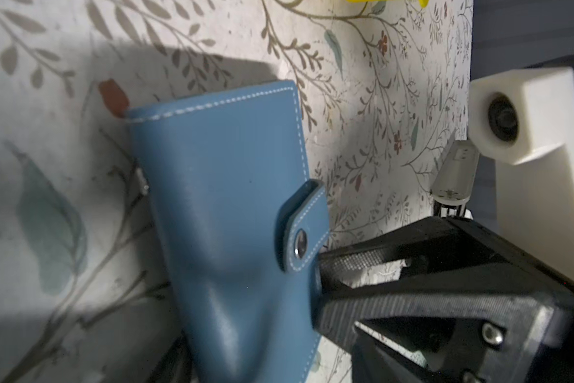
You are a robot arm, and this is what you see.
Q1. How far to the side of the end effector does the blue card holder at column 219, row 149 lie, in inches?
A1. left by 0.5 in

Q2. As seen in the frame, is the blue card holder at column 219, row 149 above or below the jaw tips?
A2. above

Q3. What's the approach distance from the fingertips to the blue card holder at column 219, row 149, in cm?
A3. 1.4 cm

